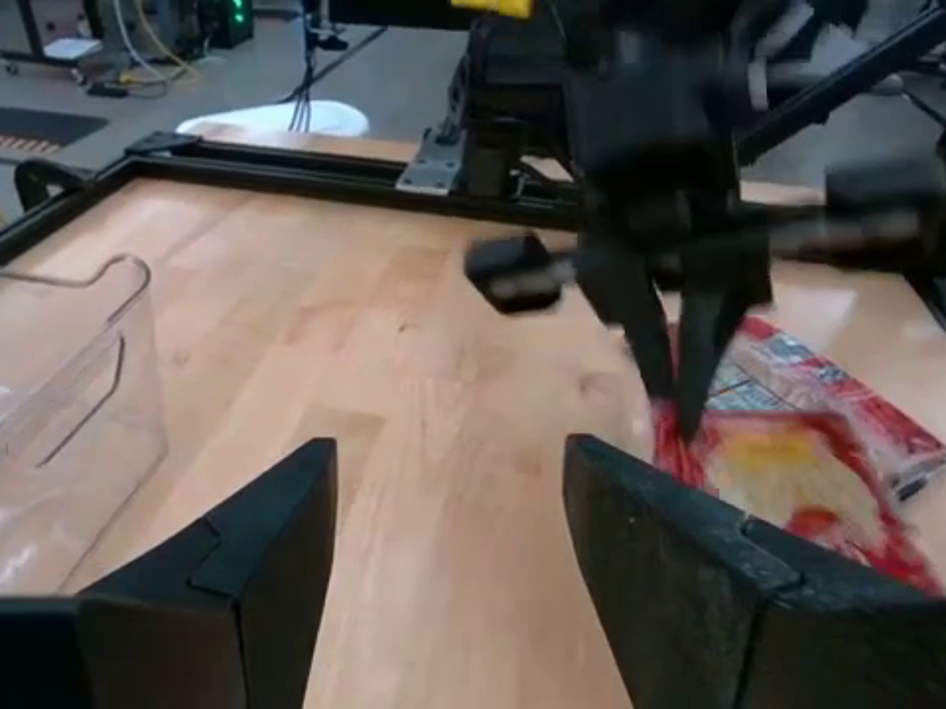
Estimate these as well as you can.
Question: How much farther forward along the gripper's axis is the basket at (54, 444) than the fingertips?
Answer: About 135 mm, forward only.

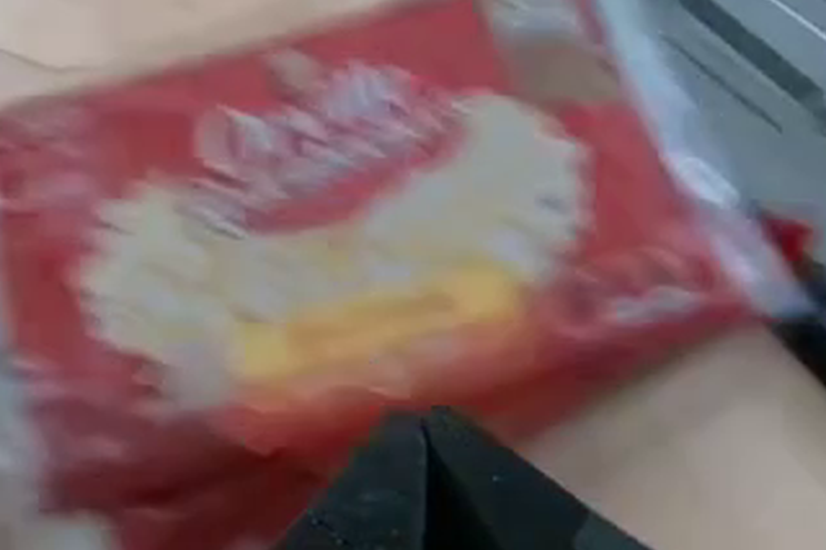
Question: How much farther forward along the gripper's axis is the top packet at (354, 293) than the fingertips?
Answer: About 75 mm, forward only.

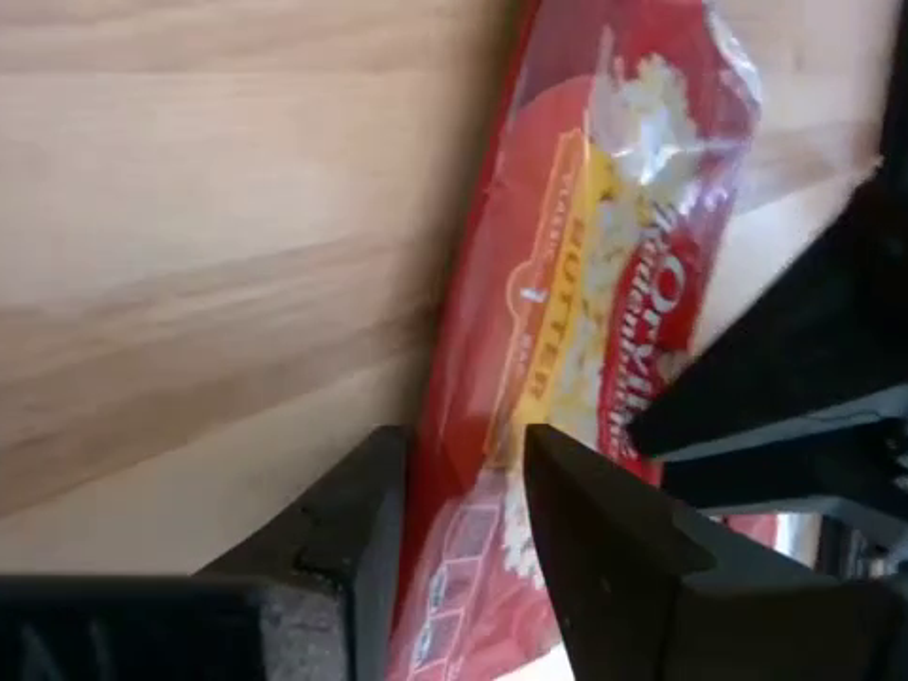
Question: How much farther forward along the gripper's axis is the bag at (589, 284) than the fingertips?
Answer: About 20 mm, forward only.

